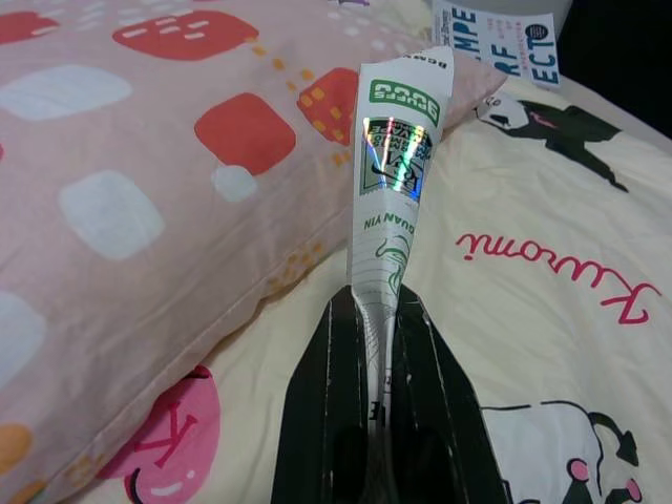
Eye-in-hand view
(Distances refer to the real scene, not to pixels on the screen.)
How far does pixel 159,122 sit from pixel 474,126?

approximately 33.6 centimetres

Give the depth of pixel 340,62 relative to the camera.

approximately 33.9 centimetres

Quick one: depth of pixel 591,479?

approximately 24.1 centimetres

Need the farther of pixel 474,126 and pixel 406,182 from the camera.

pixel 474,126

